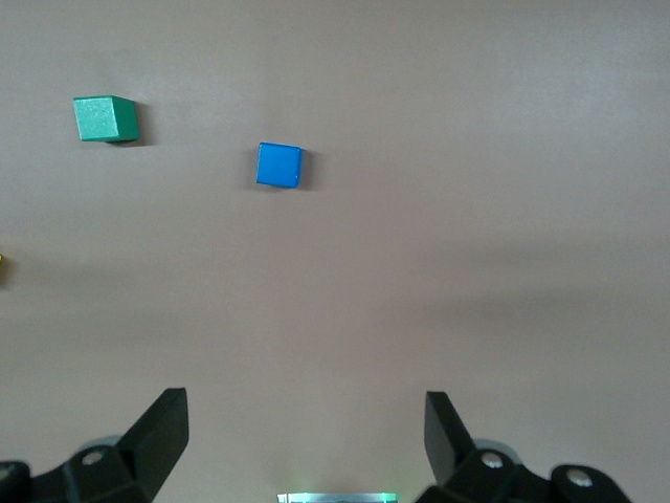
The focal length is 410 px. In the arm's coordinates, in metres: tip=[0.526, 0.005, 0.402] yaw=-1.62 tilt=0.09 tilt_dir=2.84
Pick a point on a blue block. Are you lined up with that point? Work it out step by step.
Blue block: pixel (277, 159)
Going straight down, the gripper lands at: (333, 238)
Gap right in the image ~ -0.066 m
Gap up in the image ~ 0.104 m
Image right, in the arm's axes = (cos(yaw), sin(yaw)) = (cos(-1.62), sin(-1.62)) = (-0.049, -0.999)
Image up, in the arm's axes = (-sin(yaw), cos(yaw)) = (0.999, -0.049)
Move = gap right * image right + gap up * image up = -0.066 * (-0.049, -0.999) + 0.104 * (0.999, -0.049) = (0.107, 0.061) m
Target = tip + move = (0.526, 0.005) + (0.107, 0.061) = (0.633, 0.066) m
Distance to move = sqrt(0.107**2 + 0.061**2) = 0.123 m
Lined up (within 0.02 m)? 0.123 >= 0.02, so no
